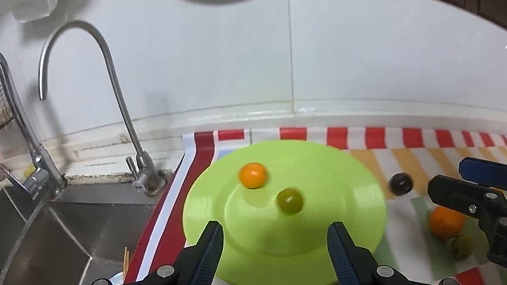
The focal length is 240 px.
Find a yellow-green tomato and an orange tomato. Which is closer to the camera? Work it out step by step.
Yellow-green tomato: at (290, 201), depth ≈ 23.9 cm
Orange tomato: at (253, 175), depth ≈ 27.2 cm
Compare the depths: 23.9 < 27.2
Answer: yellow-green tomato
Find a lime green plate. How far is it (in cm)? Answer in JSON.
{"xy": [316, 266], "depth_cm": 18.7}
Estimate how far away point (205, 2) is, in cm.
24.9
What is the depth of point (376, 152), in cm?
33.2
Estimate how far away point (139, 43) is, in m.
0.275
